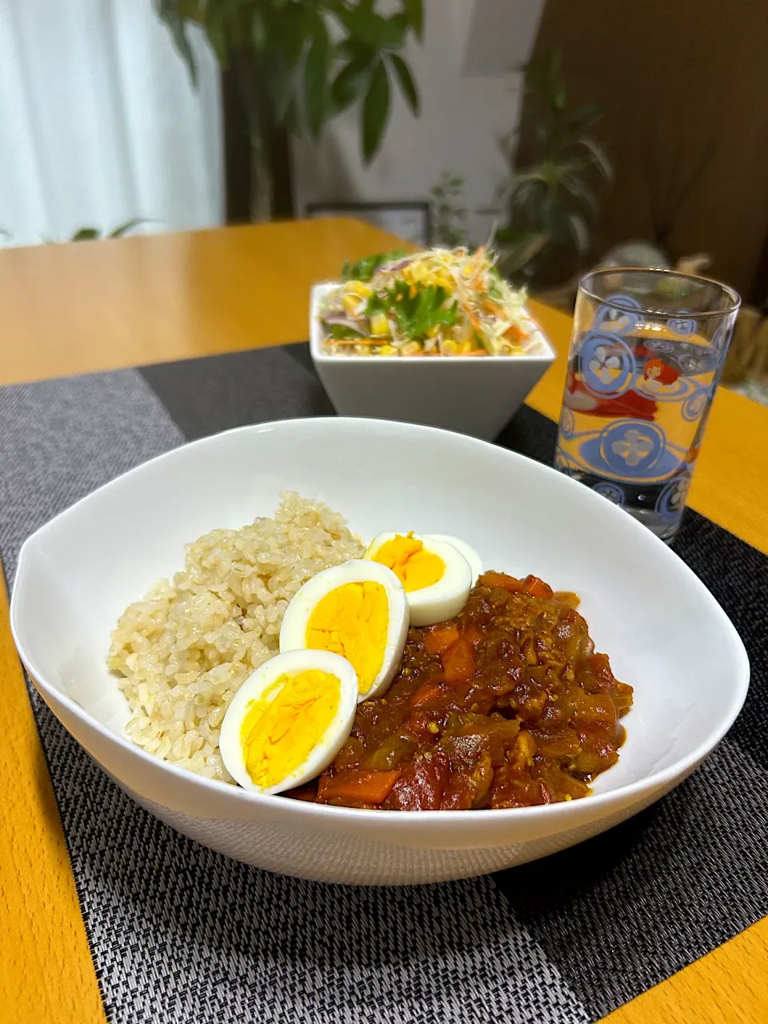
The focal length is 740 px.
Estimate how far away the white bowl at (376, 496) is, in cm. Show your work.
Edges: (18, 648), (747, 653)
Physical size ≈ 25.3 cm
Size in the image = sqrt((747 - 18)^2 + (653 - 648)^2) = 729 px
Depth = focal length * physical size / size in the image = 740 * 25.3 / 729 = 25.7 cm
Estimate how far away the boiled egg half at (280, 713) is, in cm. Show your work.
Edges: (285, 652), (285, 791)
Physical size ≈ 4.1 cm
Size in the image = 791 - 652 = 139 px
Depth = focal length * physical size / size in the image = 740 * 4.1 / 139 = 21.8 cm
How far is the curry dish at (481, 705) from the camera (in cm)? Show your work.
Edges: (289, 793), (630, 687)
Physical size ≈ 11.0 cm
Size in the image = sqrt((630 - 289)^2 + (793 - 687)^2) = 357 px
Depth = focal length * physical size / size in the image = 740 * 11.0 / 357 = 22.8 cm
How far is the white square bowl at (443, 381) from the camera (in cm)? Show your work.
Edges: (309, 314), (553, 363)
Physical size ≈ 12.6 cm
Size in the image = sqrt((553 - 309)^2 + (363 - 314)^2) = 249 px
Depth = focal length * physical size / size in the image = 740 * 12.6 / 249 = 37.4 cm
